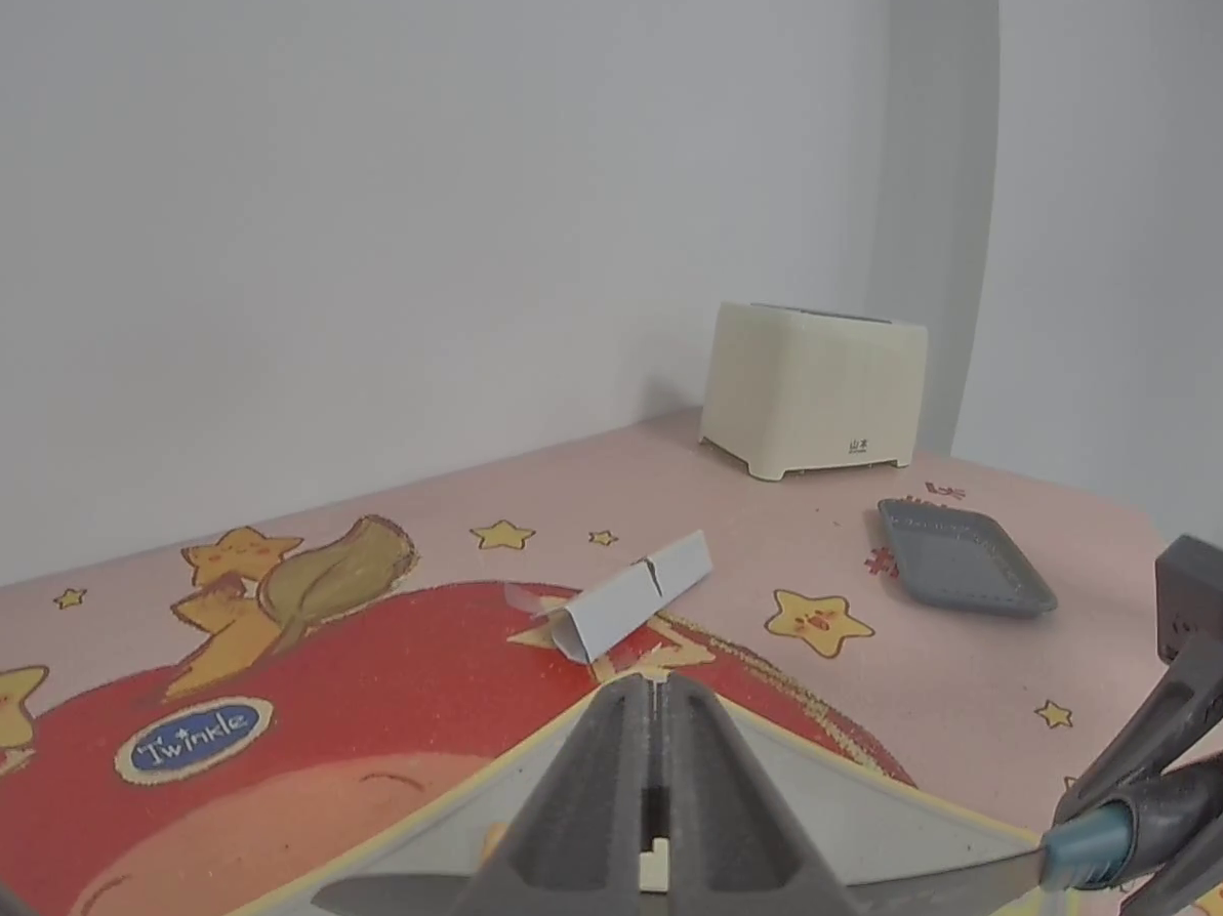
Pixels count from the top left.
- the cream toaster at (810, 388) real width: 0.15 m
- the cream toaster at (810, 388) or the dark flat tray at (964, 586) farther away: the cream toaster
